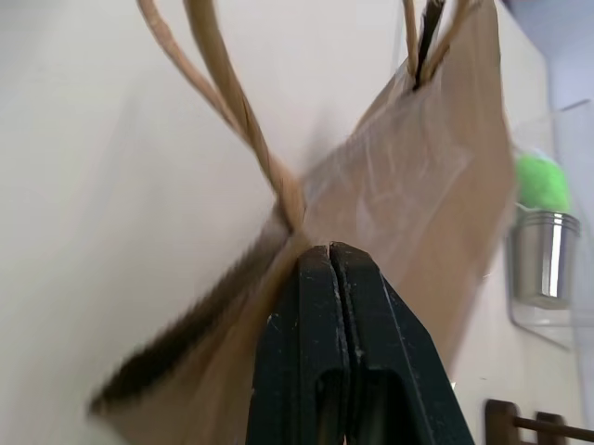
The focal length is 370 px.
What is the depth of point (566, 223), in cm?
37.5
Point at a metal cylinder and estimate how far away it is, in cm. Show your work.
Pixel: (545, 235)
Endpoints: (535, 305), (549, 211)
Apparent size = √((549 − 535)² + (305 − 211)²) = 95 px
Real size ≈ 9.8 cm
Depth = focal length × real size / apparent size = 370 × 9.8 / 95 = 38.2 cm
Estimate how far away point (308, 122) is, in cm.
24.9
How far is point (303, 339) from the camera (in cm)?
6.1
